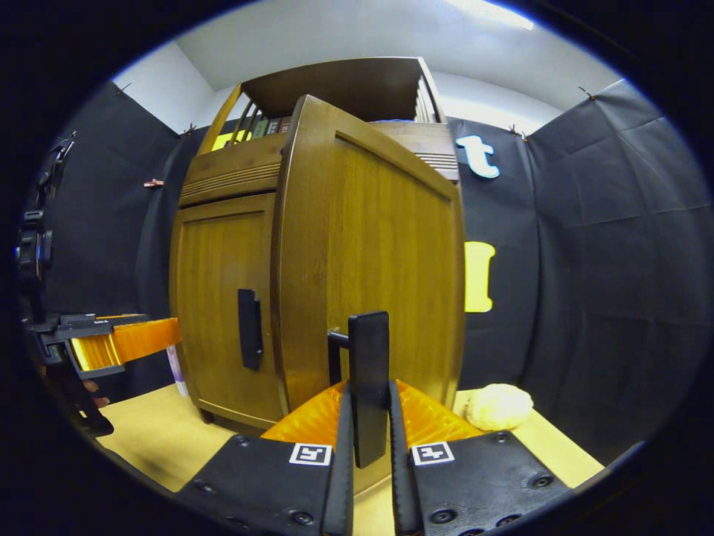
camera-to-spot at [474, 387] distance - 34.9 inches
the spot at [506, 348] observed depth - 34.4 inches
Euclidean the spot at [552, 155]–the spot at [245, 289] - 52.8 inches
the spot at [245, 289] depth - 13.3 inches
